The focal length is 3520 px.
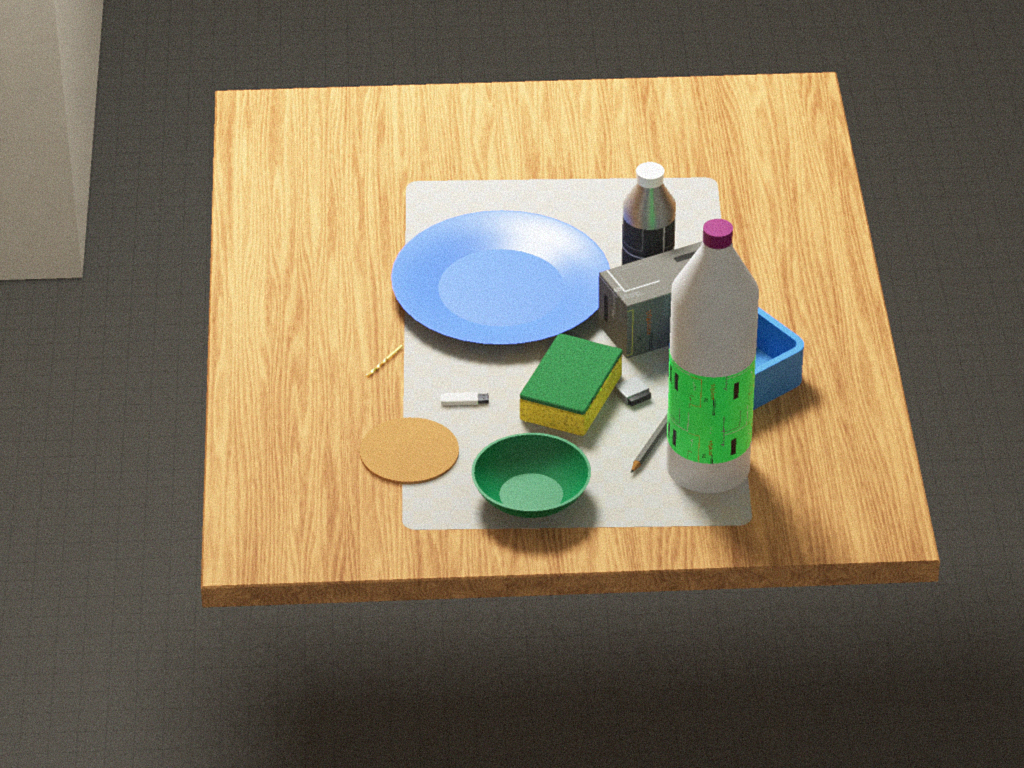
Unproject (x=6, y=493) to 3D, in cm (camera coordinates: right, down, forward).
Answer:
(-68.9, 14.9, 479.9)

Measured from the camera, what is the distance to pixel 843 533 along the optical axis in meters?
3.607

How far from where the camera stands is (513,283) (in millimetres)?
3926

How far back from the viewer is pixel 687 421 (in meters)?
3.605

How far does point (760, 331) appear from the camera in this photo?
382.0cm

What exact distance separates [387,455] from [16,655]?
1032mm

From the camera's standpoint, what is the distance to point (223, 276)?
394.5 centimetres

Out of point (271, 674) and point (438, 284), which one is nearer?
point (438, 284)

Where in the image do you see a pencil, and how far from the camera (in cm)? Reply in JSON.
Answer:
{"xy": [650, 444], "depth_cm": 370.2}

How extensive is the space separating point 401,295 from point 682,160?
1.401 feet

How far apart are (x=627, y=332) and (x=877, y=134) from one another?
68.17 inches

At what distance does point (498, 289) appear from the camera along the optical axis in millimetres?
3918

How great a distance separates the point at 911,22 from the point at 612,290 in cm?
201.4

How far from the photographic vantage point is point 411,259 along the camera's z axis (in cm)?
394.1

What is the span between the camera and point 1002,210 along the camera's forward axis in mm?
5292

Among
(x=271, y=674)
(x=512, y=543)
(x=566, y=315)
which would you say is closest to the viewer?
(x=512, y=543)

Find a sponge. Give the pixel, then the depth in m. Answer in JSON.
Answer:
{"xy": [571, 384], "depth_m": 3.738}

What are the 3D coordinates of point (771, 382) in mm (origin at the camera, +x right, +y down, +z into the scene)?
(277, -2, 3755)

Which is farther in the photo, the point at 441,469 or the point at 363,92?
the point at 363,92
